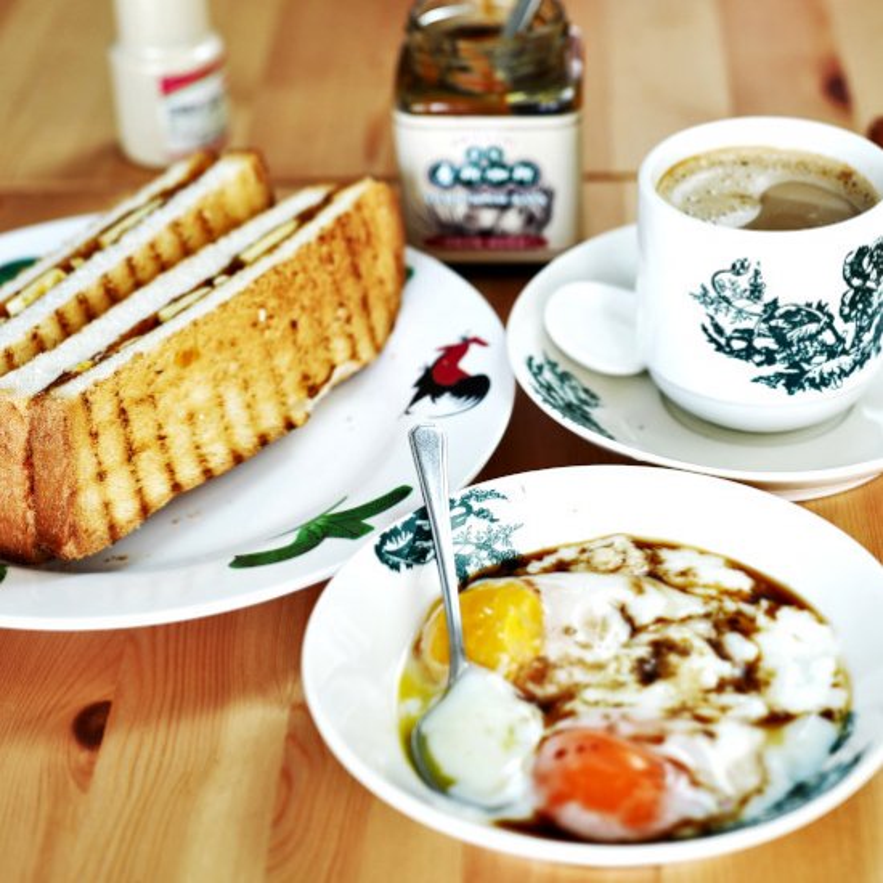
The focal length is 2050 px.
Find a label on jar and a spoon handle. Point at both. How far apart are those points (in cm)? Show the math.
Label on jar: at (490, 185), depth: about 70.2 cm
Spoon handle: at (440, 527), depth: about 54.6 cm
Difference in the image plane: about 11.2 cm
Depth difference = 70.2 - 54.6 = 15.6 cm
Total distance = sqrt(difference in the image plane^2 + depth difference^2) = sqrt(11.2^2 + 15.6^2) = 19.2 cm
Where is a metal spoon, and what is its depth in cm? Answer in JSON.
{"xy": [471, 686], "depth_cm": 51.2}
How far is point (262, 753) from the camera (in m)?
0.533
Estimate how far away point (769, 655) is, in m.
0.520
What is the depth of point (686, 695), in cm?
50.7
